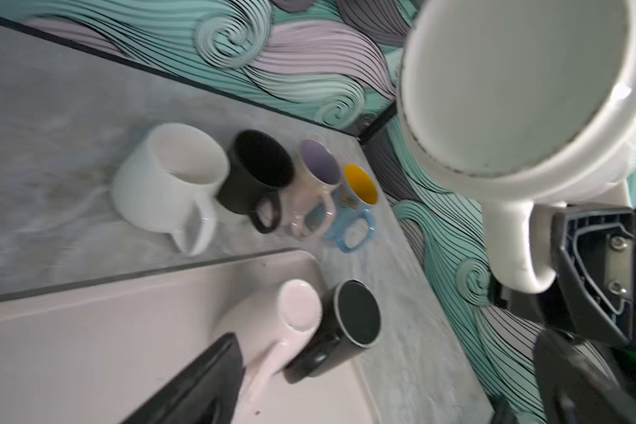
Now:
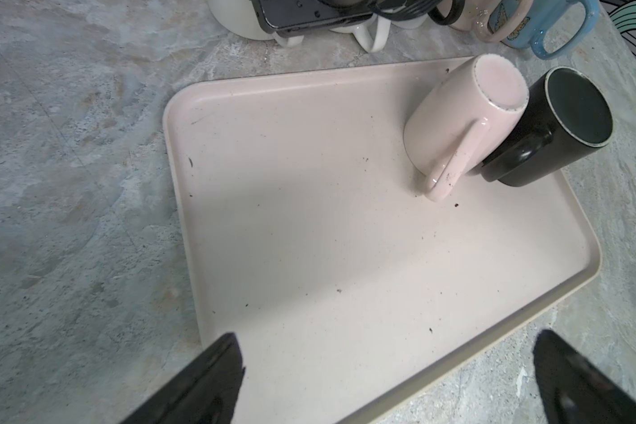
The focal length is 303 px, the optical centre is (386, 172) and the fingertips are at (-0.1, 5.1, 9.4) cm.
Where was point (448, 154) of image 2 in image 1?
[255, 365]
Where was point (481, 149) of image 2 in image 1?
[282, 362]
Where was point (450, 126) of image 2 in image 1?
[257, 342]
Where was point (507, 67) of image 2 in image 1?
[307, 290]
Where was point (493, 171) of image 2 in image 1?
[293, 374]
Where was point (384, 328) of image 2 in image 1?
out of view
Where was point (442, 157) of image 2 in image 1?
[250, 365]
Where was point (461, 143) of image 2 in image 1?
[265, 360]
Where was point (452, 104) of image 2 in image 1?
[260, 323]
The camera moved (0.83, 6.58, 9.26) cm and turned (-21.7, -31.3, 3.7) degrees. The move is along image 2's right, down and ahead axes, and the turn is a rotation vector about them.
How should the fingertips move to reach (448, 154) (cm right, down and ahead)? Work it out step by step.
Same point in image 1: (255, 365)
Lens distortion: small, but non-square pixels can throw off triangulation
Estimated depth ≈ 26.2 cm
Right of the camera ≈ 5.3 cm
Down from the camera ≈ -1.4 cm
From the fingertips = (right, down, depth) - fingertips = (5.3, -1.4, 26.2) - (-0.1, 5.1, 9.4) = (5.4, -6.5, 16.8) cm
Would closing now pinch that exact spot? no
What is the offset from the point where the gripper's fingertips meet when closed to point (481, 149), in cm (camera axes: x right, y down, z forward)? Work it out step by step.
Same point in image 1: (282, 362)
Lens distortion: small, but non-square pixels can throw off triangulation
Estimated depth ≈ 24.9 cm
Right of the camera = (x - centre x) × depth / focal length = (481 - 386) × 24.9 / 303 = 7.8 cm
Down from the camera = (y - centre y) × depth / focal length = (149 - 172) × 24.9 / 303 = -1.9 cm
From the fingertips = (right, down, depth) - fingertips = (7.8, -1.9, 24.9) - (-0.1, 5.1, 9.4) = (7.9, -7.0, 15.5) cm
Would closing now pinch that exact spot? no
